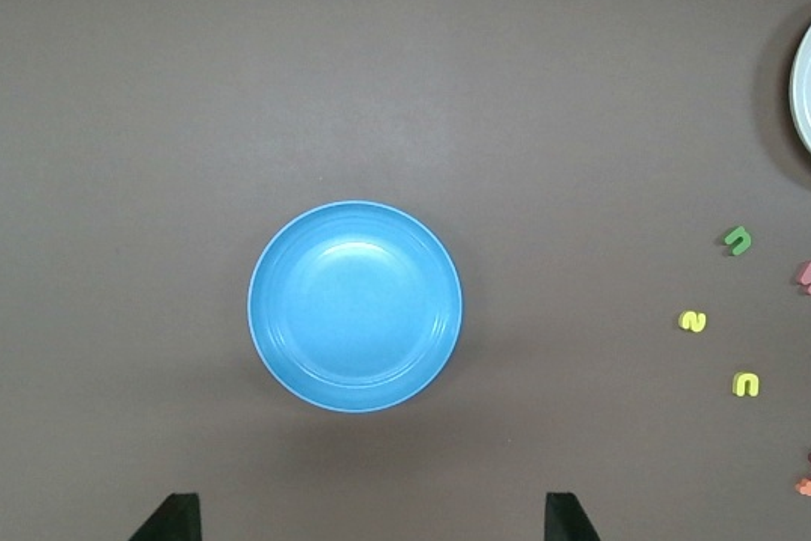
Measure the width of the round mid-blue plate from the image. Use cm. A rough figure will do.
20
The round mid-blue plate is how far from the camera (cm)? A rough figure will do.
56
